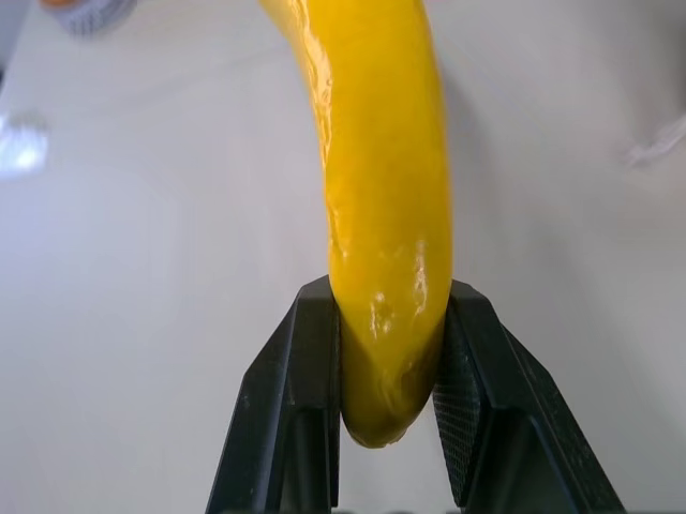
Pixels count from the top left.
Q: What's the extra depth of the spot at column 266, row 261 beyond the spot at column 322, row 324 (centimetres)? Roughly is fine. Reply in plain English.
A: Around 13 cm, I think.
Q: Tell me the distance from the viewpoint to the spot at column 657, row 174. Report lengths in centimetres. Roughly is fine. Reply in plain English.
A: About 17 cm from the camera.
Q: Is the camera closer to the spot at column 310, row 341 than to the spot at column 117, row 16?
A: yes
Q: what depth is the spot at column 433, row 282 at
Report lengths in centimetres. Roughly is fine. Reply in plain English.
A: Its depth is about 7 cm.
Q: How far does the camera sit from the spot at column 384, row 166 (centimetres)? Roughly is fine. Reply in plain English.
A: Its depth is about 7 cm.
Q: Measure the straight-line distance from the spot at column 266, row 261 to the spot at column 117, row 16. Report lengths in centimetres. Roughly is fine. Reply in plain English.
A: Roughly 28 cm in a straight line.
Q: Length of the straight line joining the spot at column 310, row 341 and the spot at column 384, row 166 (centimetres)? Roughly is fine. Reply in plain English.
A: Just about 3 cm.
